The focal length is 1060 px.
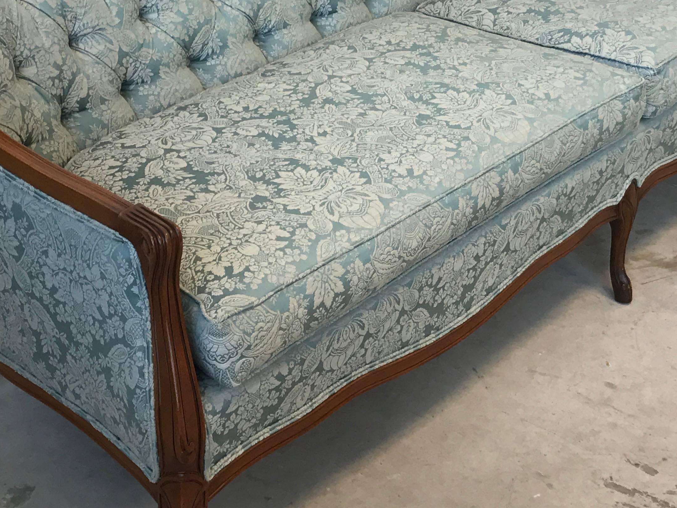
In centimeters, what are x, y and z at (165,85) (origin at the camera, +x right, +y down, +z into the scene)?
(-29, -29, 179)

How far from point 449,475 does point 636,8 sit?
964mm

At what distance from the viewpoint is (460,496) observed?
5.25ft

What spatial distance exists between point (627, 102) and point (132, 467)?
101 cm

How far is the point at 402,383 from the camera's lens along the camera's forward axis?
183 cm

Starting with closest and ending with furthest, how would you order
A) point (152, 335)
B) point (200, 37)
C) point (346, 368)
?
point (152, 335), point (346, 368), point (200, 37)

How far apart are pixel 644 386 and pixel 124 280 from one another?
0.96 meters

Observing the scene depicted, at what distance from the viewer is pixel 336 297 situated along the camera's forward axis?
139 centimetres

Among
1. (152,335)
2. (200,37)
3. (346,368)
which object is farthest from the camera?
(200,37)

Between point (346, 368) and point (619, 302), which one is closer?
point (346, 368)

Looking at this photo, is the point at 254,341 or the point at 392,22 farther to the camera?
the point at 392,22

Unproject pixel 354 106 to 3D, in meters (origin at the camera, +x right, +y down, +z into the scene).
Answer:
(0.02, -0.23, 1.68)

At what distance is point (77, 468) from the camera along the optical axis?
169 centimetres

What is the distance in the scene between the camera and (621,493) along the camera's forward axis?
160cm

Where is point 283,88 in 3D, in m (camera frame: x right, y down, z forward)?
(-0.09, -0.28, 1.75)

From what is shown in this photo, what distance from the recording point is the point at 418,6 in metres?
2.14

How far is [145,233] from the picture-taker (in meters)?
1.18

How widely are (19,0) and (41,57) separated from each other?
9 centimetres

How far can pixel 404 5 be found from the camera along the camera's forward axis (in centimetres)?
215

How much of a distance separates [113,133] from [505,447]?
2.60ft

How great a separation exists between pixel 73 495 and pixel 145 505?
11 centimetres

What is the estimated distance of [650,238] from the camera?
2204 mm

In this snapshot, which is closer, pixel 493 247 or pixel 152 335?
pixel 152 335
